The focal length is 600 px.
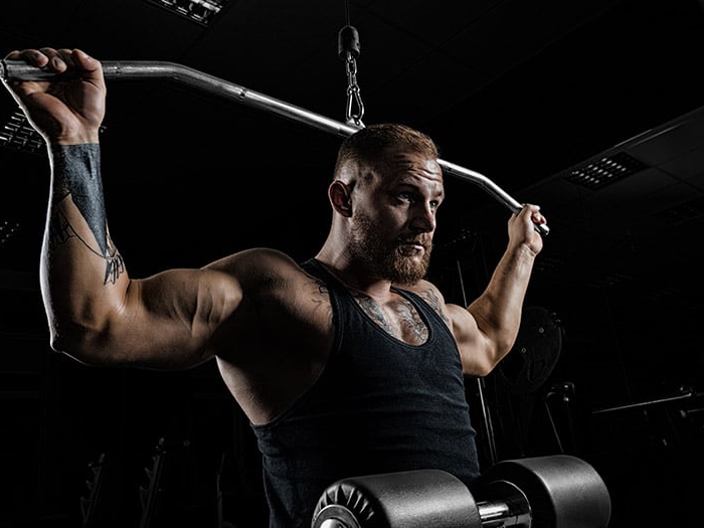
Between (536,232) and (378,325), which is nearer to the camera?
(378,325)

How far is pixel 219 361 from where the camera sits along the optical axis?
1.30 m

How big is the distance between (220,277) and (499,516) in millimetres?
689

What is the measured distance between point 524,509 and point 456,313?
76cm

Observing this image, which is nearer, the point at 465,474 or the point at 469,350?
the point at 465,474

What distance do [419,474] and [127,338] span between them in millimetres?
533

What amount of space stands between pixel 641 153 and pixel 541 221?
12.7 ft

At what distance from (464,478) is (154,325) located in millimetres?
692

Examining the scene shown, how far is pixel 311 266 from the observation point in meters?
1.48

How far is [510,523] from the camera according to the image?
987 mm

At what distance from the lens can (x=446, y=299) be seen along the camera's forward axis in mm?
4306

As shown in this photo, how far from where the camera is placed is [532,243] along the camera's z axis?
1882 millimetres

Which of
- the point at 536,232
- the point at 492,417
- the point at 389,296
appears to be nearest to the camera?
the point at 389,296

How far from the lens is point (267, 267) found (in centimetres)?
132

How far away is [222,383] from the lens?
8.00 metres

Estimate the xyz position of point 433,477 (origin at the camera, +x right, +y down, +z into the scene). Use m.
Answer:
(0.11, 0.29, 0.83)

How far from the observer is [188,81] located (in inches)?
45.9

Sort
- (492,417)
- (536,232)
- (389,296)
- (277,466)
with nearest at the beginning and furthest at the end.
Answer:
1. (277,466)
2. (389,296)
3. (536,232)
4. (492,417)

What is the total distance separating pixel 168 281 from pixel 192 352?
0.14 m

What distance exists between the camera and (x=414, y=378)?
126 cm

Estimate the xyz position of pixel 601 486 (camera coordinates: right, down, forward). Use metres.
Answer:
(0.46, 0.40, 1.10)

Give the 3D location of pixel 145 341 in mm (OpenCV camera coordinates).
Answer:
(-362, 136, 1054)

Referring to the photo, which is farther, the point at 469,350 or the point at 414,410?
the point at 469,350
